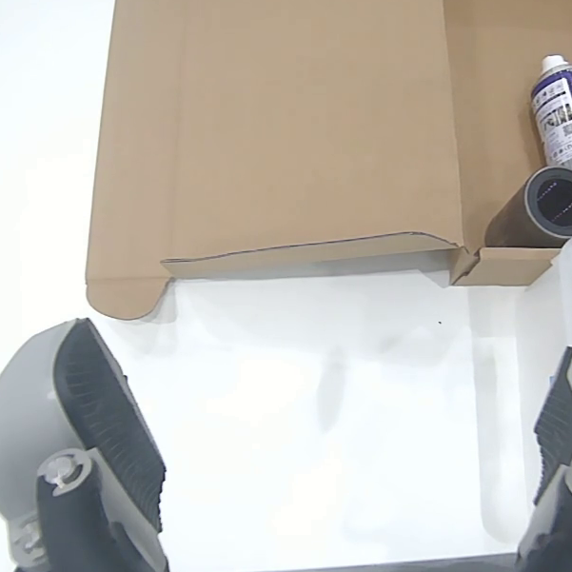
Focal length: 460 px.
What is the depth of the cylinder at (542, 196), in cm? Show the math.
True span ≈ 5.1 cm
Edge pixels: (542, 168), (542, 247)
Span in the image = 247 - 168 = 79 px
Distance = focal length * true span / span in the image = 460 * 5.1 / 79 = 29.7 cm
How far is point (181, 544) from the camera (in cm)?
30.9
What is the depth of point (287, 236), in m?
0.31
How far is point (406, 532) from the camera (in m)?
0.32
